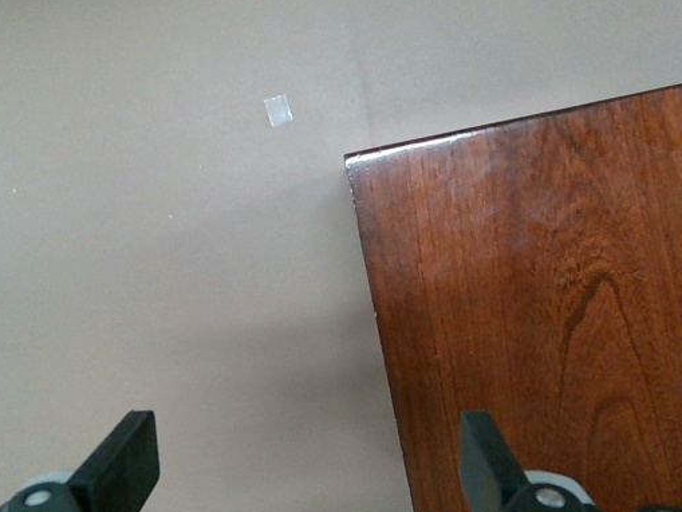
How much farther point (370,6) is than the box @ (562,318) from the camera: 17.9 cm.
Point (555,303) is at a depth of 36.8 cm.
When point (650,371) and point (291,229) are compared by distance to the camera, the closer is point (650,371).
Point (64,414) has a depth from the camera of 59.9 cm.
